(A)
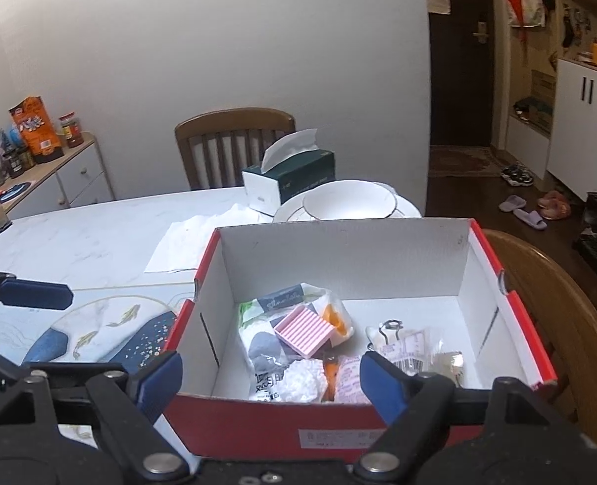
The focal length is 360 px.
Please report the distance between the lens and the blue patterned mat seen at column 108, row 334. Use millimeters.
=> The distance between the lens and the blue patterned mat seen at column 108, row 334 is 410 millimeters.
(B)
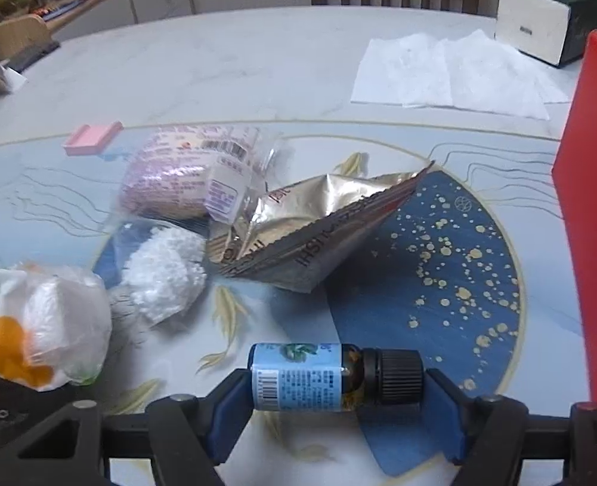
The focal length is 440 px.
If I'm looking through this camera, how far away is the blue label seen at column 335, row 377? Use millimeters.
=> In camera coordinates, the blue label seen at column 335, row 377 has a depth of 128 millimeters.
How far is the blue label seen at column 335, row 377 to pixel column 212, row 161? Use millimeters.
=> The straight-line distance between the blue label seen at column 335, row 377 and pixel column 212, row 161 is 159 millimeters.
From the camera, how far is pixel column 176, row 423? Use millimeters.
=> From where the picture was taken, pixel column 176, row 423 is about 85 millimeters away.
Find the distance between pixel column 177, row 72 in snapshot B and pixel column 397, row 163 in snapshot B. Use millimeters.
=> The straight-line distance between pixel column 177, row 72 in snapshot B and pixel column 397, row 163 in snapshot B is 278 millimeters.
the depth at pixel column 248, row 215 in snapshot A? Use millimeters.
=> The camera is separated from pixel column 248, row 215 in snapshot A by 613 millimeters.
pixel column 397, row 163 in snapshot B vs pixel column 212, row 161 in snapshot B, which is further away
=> Ranking pixel column 397, row 163 in snapshot B and pixel column 212, row 161 in snapshot B by depth, the farther comes out as pixel column 397, row 163 in snapshot B.
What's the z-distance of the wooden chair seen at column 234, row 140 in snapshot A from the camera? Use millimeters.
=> Looking through the camera, the wooden chair seen at column 234, row 140 in snapshot A is about 1299 millimeters away.
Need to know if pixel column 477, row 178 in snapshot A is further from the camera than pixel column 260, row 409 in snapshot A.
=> Yes.
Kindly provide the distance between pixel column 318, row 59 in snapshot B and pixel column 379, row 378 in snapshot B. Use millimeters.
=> The actual distance between pixel column 318, row 59 in snapshot B and pixel column 379, row 378 in snapshot B is close to 362 millimeters.
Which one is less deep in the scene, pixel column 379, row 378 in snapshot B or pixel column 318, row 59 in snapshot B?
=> Between pixel column 379, row 378 in snapshot B and pixel column 318, row 59 in snapshot B, the one closer to the camera is pixel column 379, row 378 in snapshot B.
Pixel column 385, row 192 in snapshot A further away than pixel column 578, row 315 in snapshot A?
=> Yes.
